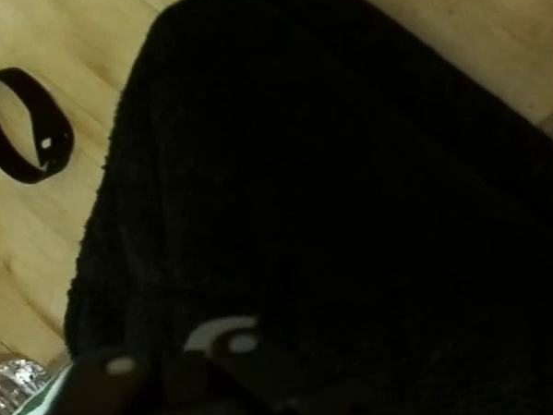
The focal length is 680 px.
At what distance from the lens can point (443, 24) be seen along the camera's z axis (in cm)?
18.8

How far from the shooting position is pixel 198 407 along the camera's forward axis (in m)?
0.114

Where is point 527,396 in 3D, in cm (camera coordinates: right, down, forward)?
(6.0, 4.5, 15.7)

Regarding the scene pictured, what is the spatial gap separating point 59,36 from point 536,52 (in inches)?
8.01

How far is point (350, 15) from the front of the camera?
0.610 ft

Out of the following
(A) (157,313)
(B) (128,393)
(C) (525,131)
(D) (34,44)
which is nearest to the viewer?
(B) (128,393)

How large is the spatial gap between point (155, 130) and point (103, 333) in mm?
77

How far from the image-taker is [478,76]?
0.188 meters

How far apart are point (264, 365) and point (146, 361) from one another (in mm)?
19

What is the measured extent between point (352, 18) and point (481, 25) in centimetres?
3.6

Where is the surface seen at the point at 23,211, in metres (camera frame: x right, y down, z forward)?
(-0.136, 0.002, 0.387)

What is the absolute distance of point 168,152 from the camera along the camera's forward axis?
19.6cm

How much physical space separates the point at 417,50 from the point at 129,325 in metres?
0.124

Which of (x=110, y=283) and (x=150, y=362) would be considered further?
(x=110, y=283)

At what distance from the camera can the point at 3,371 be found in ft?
1.536

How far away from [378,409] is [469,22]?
12.8cm

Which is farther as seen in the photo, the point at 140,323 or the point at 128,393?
the point at 140,323

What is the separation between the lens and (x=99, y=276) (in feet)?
0.796

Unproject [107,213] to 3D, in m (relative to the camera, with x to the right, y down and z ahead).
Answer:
(-0.056, 0.002, 0.235)

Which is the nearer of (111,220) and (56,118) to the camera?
(111,220)

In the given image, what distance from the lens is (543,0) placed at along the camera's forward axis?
16.8cm

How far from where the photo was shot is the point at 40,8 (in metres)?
0.296

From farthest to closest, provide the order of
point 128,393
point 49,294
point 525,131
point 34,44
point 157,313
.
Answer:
point 49,294
point 34,44
point 157,313
point 525,131
point 128,393
